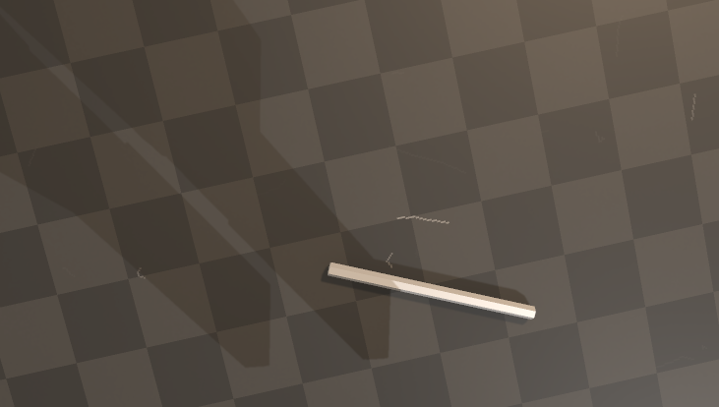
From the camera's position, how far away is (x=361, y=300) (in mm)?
128

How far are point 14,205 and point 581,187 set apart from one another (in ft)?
0.410

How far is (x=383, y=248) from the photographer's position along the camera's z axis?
0.127 m

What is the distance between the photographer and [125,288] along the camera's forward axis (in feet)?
0.418

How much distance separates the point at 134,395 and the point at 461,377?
0.075 meters

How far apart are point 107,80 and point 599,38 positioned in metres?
0.107

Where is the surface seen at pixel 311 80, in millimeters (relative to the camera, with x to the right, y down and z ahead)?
(-10, -27, 123)

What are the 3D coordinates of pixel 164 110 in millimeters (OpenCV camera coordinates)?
(-42, -20, 124)

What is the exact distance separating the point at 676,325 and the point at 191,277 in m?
0.111

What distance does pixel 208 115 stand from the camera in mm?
124

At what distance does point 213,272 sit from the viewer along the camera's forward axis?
0.127 meters

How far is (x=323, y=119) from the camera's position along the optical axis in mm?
124

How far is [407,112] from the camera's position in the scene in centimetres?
12.4

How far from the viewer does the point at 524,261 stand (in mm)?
127

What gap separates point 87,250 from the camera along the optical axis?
4.99 inches

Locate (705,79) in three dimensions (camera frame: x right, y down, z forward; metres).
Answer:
(0.077, -0.028, 0.123)
